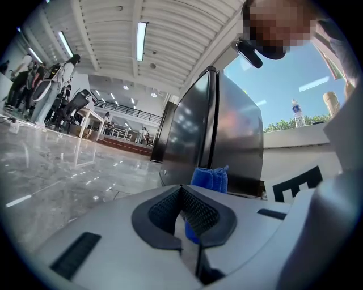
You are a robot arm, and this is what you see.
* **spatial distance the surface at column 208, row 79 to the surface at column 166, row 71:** 3.60 m.
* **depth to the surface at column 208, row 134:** 0.21 m.
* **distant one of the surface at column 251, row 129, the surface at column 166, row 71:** The surface at column 166, row 71.
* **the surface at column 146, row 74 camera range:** 2.89 m.
